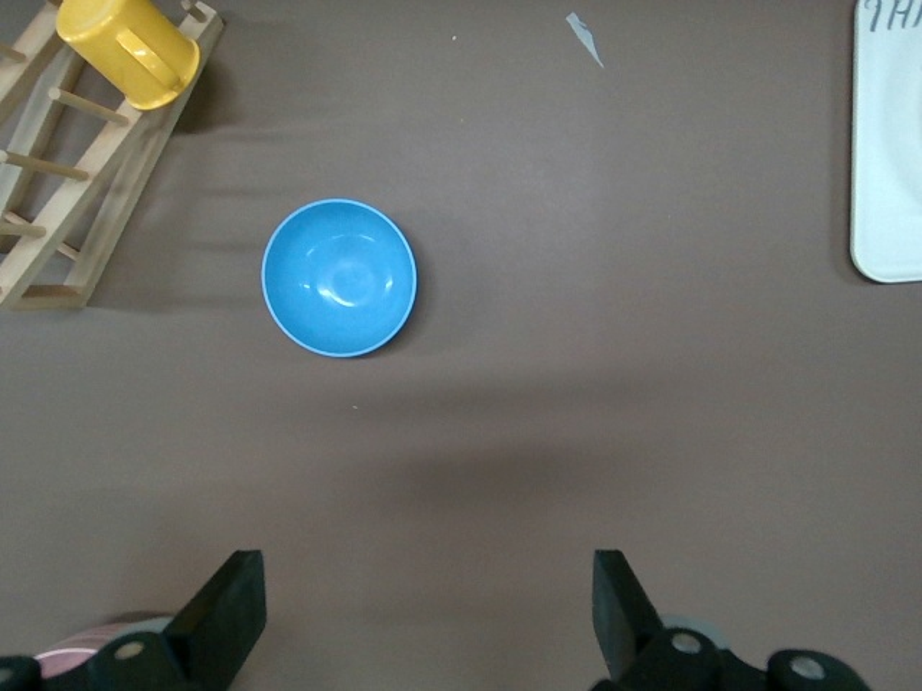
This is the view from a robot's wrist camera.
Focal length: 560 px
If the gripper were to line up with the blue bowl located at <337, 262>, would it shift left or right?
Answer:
left
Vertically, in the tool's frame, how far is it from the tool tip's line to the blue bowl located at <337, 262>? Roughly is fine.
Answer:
up: 0.11 m
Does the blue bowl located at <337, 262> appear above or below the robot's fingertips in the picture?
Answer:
above
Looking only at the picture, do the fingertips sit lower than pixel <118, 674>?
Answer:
no
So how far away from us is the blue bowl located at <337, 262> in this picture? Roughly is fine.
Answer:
0.52 m
